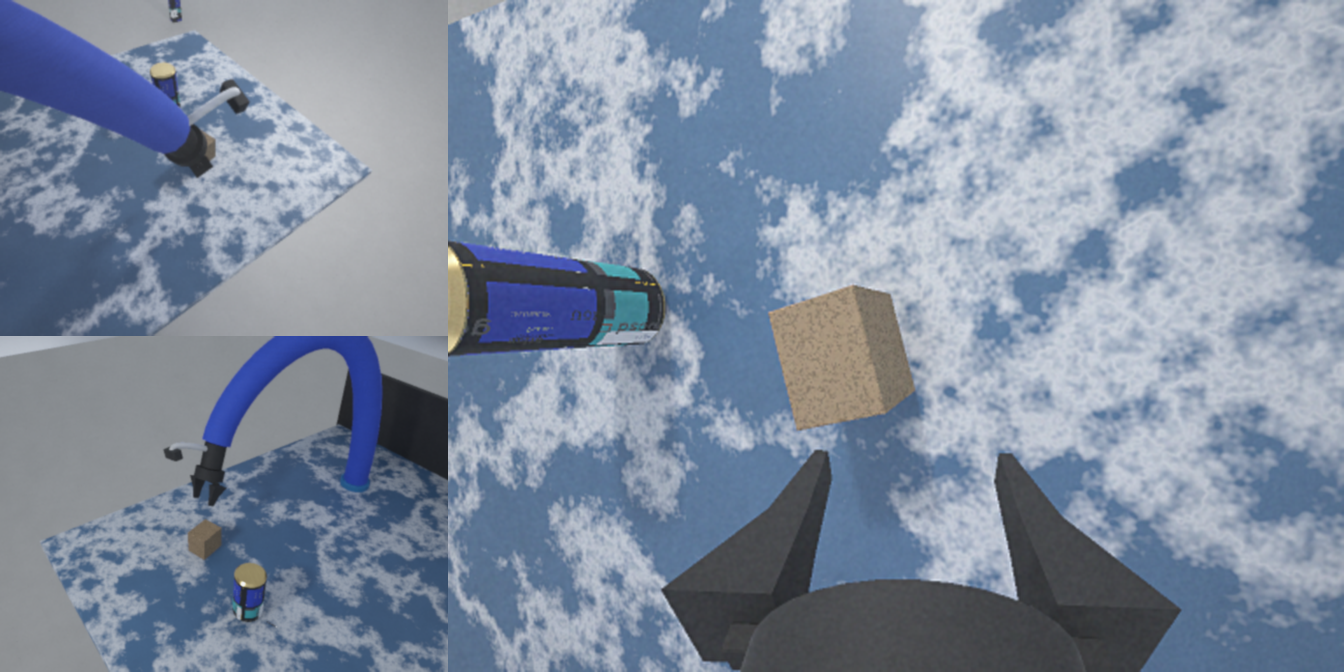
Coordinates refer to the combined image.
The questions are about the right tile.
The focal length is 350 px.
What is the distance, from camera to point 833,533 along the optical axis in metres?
0.260

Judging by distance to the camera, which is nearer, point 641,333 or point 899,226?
point 899,226

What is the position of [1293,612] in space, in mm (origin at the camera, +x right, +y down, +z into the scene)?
(206, 143, 182)

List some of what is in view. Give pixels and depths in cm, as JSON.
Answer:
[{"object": "box", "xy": [842, 356], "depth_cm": 18.2}, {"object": "can", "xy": [545, 302], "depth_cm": 21.7}]

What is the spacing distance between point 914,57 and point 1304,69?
203mm

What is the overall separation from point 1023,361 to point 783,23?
0.966 feet

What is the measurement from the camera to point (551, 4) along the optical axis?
1.067 feet

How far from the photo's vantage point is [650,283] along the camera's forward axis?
28.7 centimetres

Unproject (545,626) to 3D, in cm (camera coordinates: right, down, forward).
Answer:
(-36.7, 30.3, 36.6)

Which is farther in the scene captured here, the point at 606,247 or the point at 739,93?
the point at 606,247

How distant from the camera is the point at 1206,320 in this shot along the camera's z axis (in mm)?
187

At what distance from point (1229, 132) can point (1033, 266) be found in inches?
4.50

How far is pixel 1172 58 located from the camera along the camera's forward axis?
187mm

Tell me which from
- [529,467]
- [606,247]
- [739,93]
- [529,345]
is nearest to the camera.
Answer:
[529,345]

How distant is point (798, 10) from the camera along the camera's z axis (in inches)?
9.88

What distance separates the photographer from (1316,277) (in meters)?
0.174

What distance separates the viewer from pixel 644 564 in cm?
31.9

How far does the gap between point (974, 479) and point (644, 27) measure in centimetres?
44.4
